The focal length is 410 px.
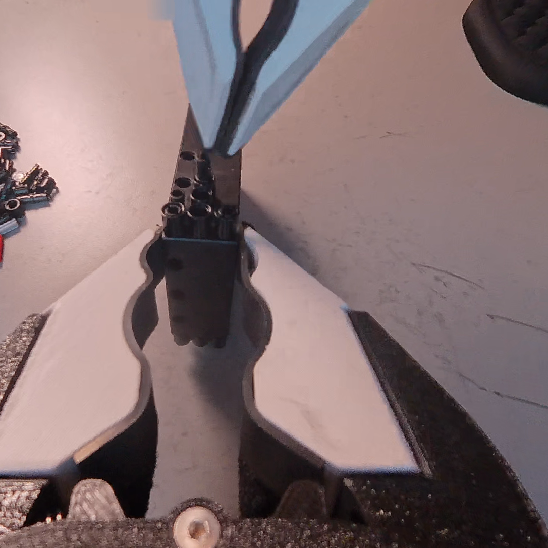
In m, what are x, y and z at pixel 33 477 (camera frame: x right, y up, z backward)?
(-0.037, -0.031, -0.057)

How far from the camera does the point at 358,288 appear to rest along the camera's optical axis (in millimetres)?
210

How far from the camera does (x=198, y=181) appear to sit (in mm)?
127

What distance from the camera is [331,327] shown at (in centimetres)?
9.5

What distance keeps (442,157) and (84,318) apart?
238 millimetres

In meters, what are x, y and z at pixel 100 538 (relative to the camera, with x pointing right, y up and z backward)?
(-0.022, -0.033, -0.048)

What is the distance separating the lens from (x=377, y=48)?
0.311 metres

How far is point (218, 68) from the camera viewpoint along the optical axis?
97mm

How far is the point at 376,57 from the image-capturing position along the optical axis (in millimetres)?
305

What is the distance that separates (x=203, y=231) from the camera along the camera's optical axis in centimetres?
12.1

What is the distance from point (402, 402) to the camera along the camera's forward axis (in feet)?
0.260

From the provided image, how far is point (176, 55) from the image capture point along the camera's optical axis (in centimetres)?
28.3

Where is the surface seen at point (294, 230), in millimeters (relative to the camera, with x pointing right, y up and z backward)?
(9, 23, -222)
